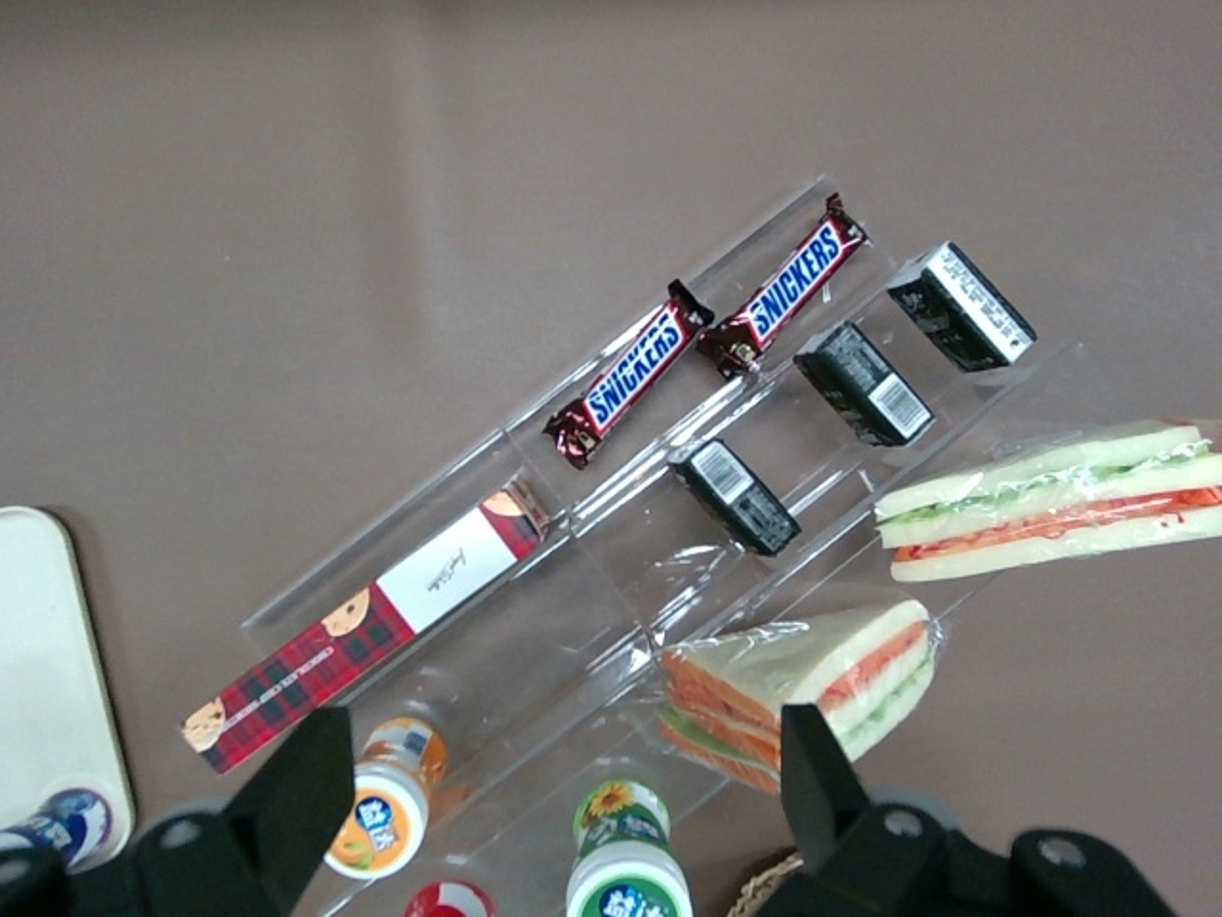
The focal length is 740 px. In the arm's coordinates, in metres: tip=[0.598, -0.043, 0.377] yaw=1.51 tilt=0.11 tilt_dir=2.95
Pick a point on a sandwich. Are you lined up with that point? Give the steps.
Sandwich: pixel (1060, 503)
Spot straight below the gripper: (602, 522)
Offset right in the picture ≈ 0.210 m
Offset up in the picture ≈ 0.027 m
Picture right, in the arm's axes = (cos(yaw), sin(yaw)) = (cos(1.51), sin(1.51)) = (0.061, 0.998)
Picture up, in the arm's axes = (-sin(yaw), cos(yaw)) = (-0.998, 0.061)
Move = offset right * picture right + offset up * picture up = 0.210 * (0.061, 0.998) + 0.027 * (-0.998, 0.061) = (-0.014, 0.211) m
Target = tip + move = (0.598, -0.043) + (-0.014, 0.211) = (0.584, 0.168) m
Length of the move = sqrt((-0.014)^2 + 0.211^2) = 0.211 m
Lined up (within 0.02 m)? 0.211 >= 0.02, so no
